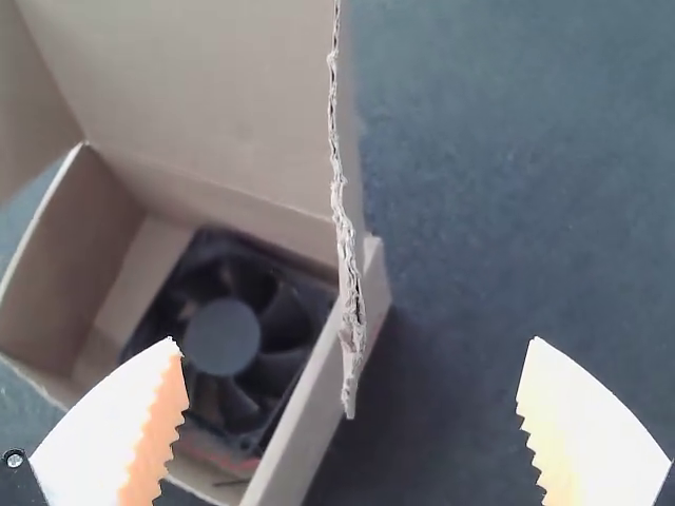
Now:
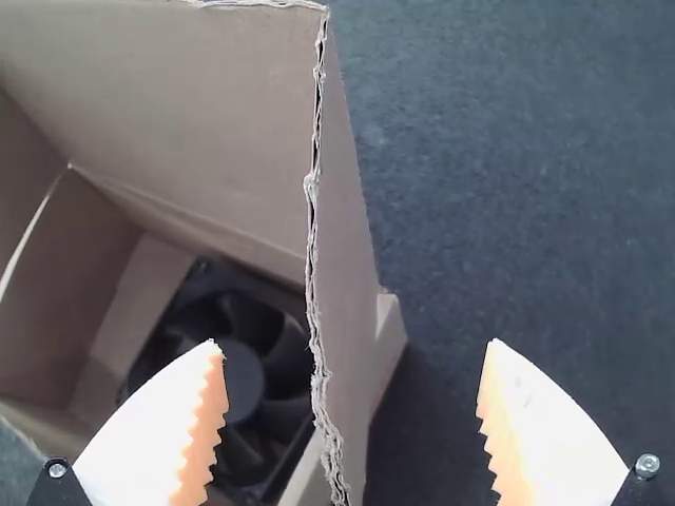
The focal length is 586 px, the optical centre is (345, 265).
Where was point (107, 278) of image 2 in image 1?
[112, 254]
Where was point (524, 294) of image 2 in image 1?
[497, 260]
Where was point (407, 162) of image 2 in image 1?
[387, 148]
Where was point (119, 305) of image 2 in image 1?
[122, 279]
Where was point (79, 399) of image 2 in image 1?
[82, 368]
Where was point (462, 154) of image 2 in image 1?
[437, 140]
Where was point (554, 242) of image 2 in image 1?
[522, 215]
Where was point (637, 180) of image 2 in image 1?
[599, 160]
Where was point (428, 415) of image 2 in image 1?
[412, 371]
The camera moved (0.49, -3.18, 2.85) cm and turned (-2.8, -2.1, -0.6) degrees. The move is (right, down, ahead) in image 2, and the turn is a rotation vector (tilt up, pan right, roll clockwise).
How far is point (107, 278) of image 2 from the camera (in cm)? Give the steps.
Same point in image 1: (112, 254)
Lens distortion: too large to triangulate
Estimated depth: about 30.4 cm
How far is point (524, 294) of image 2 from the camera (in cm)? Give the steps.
Same point in image 1: (497, 260)
Lens distortion: too large to triangulate
Estimated depth: about 28.4 cm
